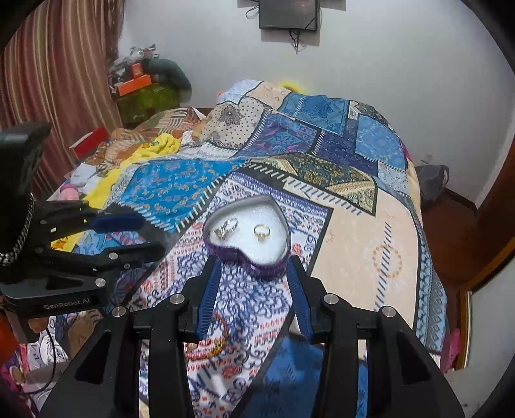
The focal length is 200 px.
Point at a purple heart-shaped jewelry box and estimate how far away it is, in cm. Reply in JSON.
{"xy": [250, 265], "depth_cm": 20.2}
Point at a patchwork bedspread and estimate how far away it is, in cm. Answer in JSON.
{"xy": [338, 180], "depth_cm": 31.7}
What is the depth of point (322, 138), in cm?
58.5
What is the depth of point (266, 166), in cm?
32.6
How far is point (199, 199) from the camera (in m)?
0.295
